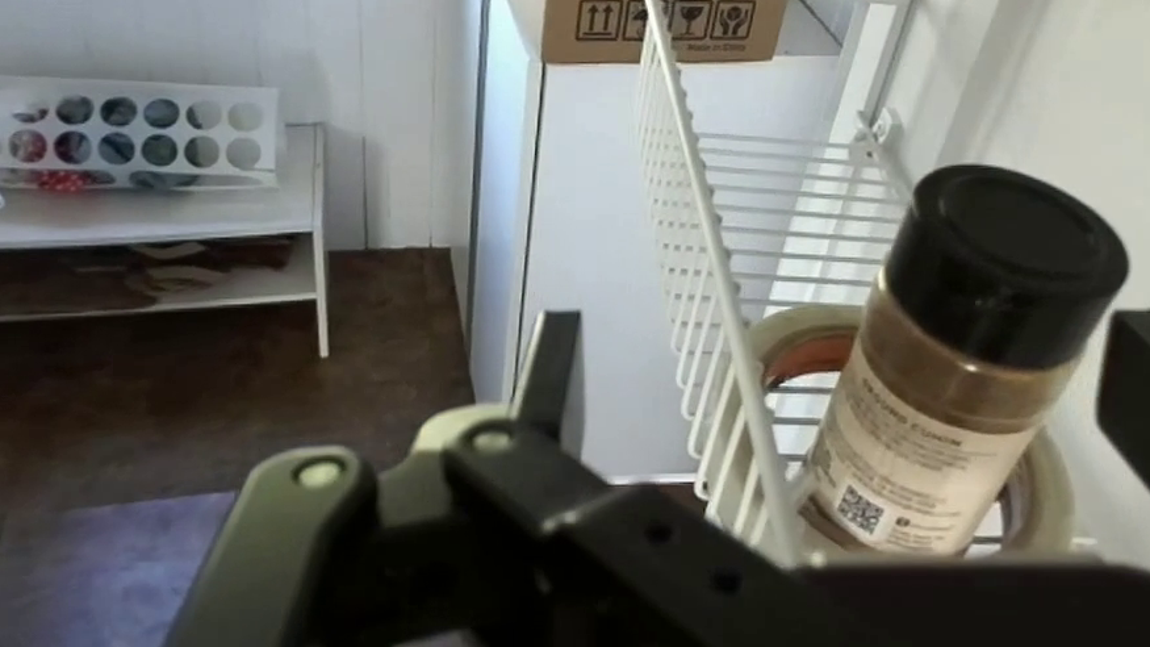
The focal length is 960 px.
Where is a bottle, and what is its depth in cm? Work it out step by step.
Location: (948, 376)
Opposite edges: (858, 325), (1049, 407)
Span in the image = √((1049 − 858)² + (407 − 325)²) = 208 px
Real span ≈ 4.3 cm
Depth = focal length × real span / span in the image = 960 × 4.3 / 208 = 19.8 cm
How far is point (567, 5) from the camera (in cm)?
95.4
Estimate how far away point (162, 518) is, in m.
1.352
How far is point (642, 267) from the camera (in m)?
1.210
